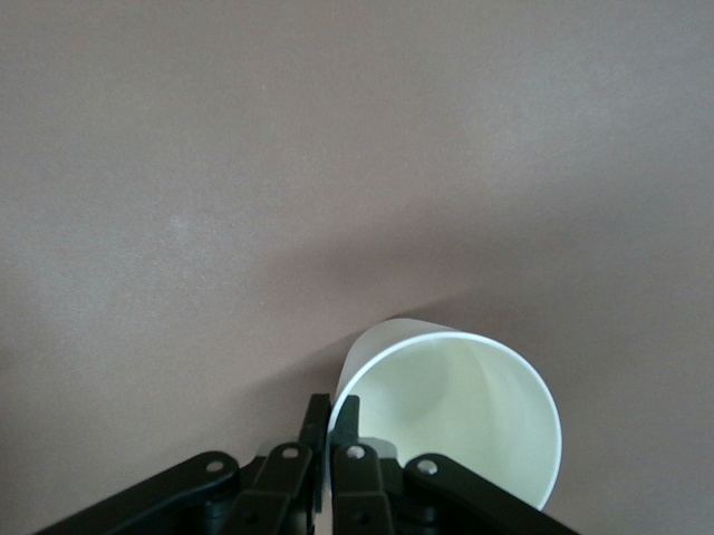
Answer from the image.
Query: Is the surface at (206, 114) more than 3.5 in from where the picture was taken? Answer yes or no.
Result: yes
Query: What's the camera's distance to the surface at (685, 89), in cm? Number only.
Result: 24.2
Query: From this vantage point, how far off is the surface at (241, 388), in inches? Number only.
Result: 8.8
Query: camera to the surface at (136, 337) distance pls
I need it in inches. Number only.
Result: 8.6
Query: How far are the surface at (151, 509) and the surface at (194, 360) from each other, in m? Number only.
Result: 0.133
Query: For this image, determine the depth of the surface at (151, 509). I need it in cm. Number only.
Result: 9.4
